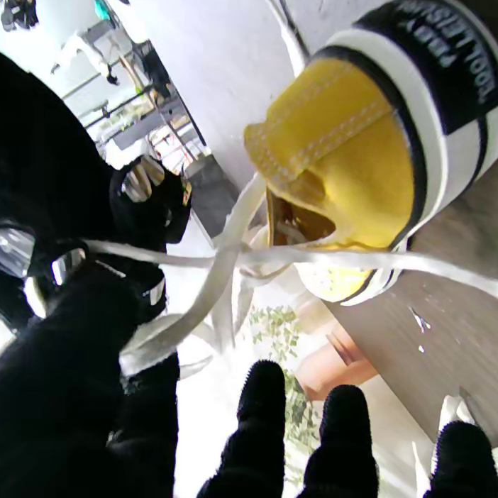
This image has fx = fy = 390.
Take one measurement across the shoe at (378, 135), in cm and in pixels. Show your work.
True size ≈ 5.5 cm
Opposite edges: (309, 64), (446, 205)
Size in pixels = sqrt((446 - 309)^2 + (205 - 64)^2) = 197 px
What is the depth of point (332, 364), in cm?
57.5
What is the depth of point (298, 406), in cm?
56.3
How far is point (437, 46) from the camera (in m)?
0.09
